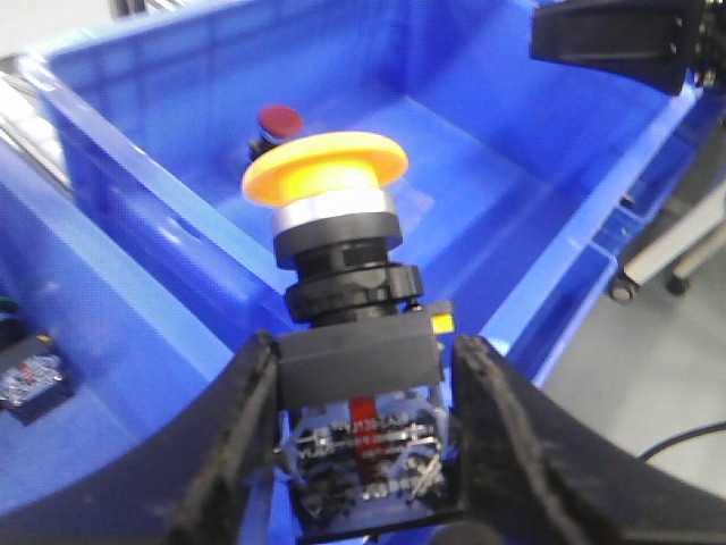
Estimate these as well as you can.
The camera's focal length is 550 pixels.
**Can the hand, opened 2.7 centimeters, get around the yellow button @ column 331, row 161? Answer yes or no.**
Yes.

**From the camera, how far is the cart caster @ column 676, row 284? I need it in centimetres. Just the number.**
168.9

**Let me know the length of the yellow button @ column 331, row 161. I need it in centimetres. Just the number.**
3.4

